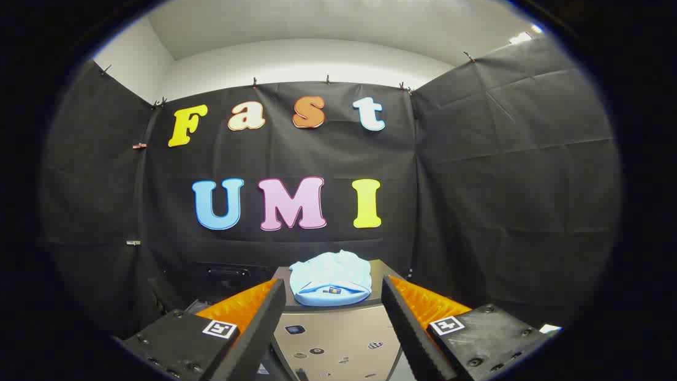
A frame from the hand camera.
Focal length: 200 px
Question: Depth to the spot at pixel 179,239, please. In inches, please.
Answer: 34.0 inches.

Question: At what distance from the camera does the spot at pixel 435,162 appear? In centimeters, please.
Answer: 105.4 centimeters.

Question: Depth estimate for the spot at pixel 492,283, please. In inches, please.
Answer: 23.5 inches.

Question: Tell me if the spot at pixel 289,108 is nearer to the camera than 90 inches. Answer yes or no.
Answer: Yes.

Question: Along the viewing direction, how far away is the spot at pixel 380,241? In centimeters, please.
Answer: 108.0 centimeters.

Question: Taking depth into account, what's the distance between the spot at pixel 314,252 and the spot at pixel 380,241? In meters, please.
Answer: 0.371 meters.

